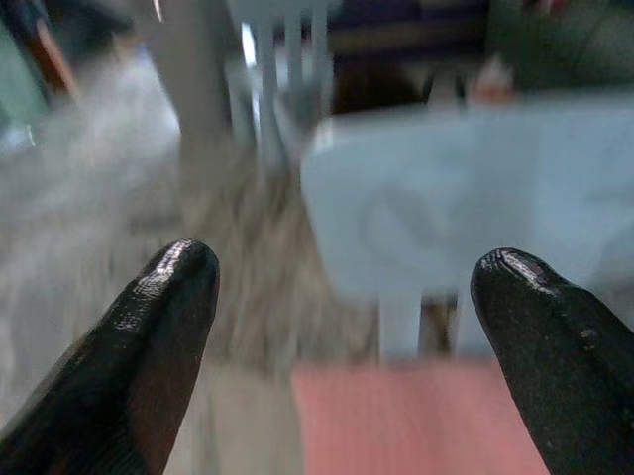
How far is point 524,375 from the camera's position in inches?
3.25

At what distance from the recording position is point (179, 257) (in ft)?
0.292

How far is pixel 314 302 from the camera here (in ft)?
3.367

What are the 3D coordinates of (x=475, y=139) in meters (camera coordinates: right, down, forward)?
(0.132, -0.084, 0.347)

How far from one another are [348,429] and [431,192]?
279mm

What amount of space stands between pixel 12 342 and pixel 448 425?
109.7cm

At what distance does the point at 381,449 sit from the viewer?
433 millimetres

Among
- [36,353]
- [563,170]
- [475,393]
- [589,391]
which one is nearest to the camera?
[589,391]

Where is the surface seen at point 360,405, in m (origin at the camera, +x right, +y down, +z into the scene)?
(0.045, 0.196, 0.469)

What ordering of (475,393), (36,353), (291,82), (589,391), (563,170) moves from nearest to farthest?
(589,391) < (563,170) < (475,393) < (36,353) < (291,82)

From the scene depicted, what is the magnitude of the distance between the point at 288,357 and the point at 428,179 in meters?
0.677

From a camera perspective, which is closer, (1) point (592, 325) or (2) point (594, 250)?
(1) point (592, 325)

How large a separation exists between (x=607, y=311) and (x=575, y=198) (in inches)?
14.00

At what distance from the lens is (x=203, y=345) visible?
9.6 cm

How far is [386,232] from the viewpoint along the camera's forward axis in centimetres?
39.8

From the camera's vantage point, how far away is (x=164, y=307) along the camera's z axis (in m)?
0.072

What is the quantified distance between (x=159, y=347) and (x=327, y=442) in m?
0.434

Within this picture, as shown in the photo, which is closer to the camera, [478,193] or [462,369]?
[478,193]

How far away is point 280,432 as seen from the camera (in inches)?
32.97

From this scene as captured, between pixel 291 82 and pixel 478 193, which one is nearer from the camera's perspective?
pixel 478 193

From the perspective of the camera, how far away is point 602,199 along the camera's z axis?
37.1 cm

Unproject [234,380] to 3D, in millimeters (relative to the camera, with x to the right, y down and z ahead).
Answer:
(-197, 325, 909)

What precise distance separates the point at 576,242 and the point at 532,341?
0.383 metres
